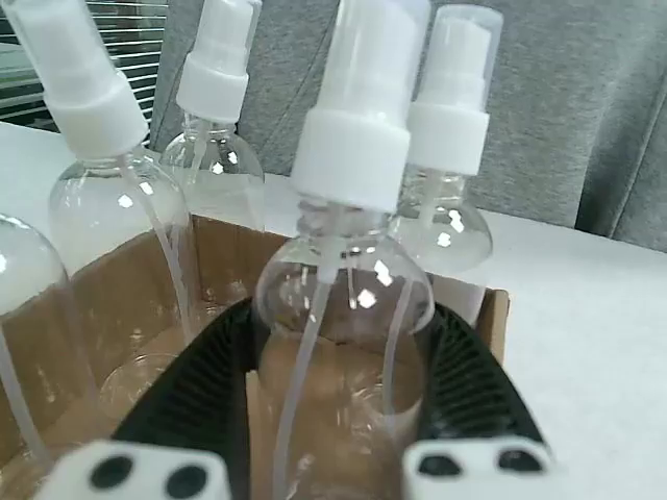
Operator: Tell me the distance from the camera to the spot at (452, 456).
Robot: 7.5cm
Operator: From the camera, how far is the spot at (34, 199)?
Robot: 38.1cm
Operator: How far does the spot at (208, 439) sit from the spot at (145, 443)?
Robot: 1.1cm
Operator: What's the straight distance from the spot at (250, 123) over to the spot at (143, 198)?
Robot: 30.1cm
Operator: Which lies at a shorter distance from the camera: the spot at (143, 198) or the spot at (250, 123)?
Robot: the spot at (143, 198)
